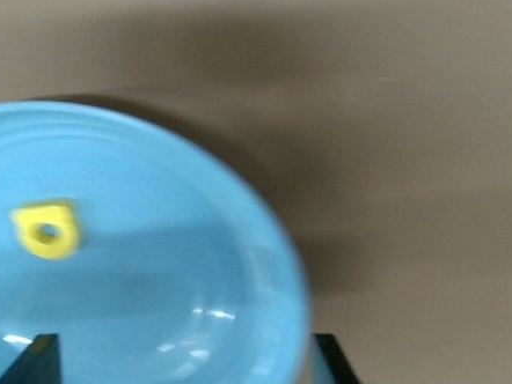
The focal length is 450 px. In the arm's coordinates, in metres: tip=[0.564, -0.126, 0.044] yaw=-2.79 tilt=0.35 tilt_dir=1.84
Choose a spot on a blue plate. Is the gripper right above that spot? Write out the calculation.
Blue plate: pixel (177, 307)
Going straight down, the gripper lands at: (194, 271)
Error right in the image ≈ -0.008 m
Error up in the image ≈ -0.019 m
Image right, in the arm's axes = (cos(yaw), sin(yaw)) = (cos(-2.79), sin(-2.79)) = (-0.939, -0.344)
Image up, in the arm's axes = (-sin(yaw), cos(yaw)) = (0.344, -0.939)
Move = error right * image right + error up * image up = -0.008 * (-0.939, -0.344) + (-0.019) * (0.344, -0.939) = (0.001, 0.021) m
Target = tip + move = (0.564, -0.126) + (0.001, 0.021) = (0.565, -0.105) m
Distance to move = sqrt(0.001^2 + 0.021^2) = 0.021 m
Lined up (within 0.02 m)? 0.021 >= 0.02, so no
